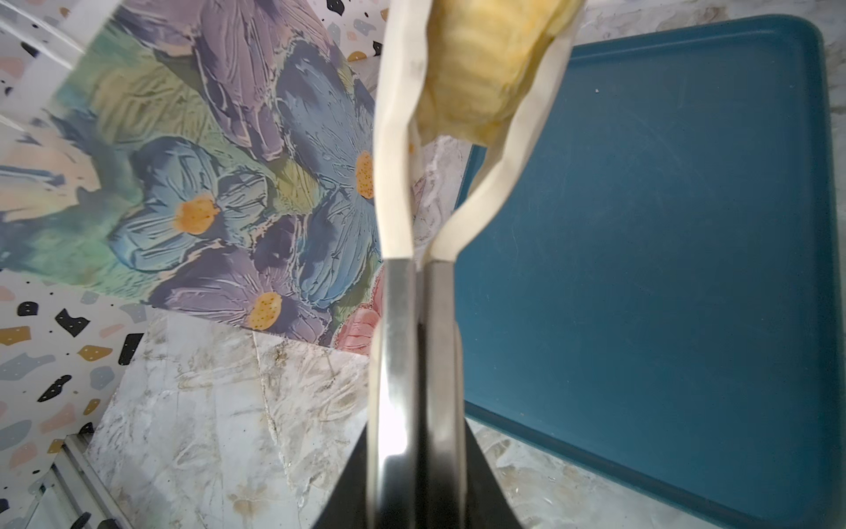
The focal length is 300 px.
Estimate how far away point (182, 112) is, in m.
0.129
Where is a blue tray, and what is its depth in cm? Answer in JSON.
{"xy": [647, 305], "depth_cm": 22.9}
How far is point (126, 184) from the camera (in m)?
0.119
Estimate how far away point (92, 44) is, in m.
0.102
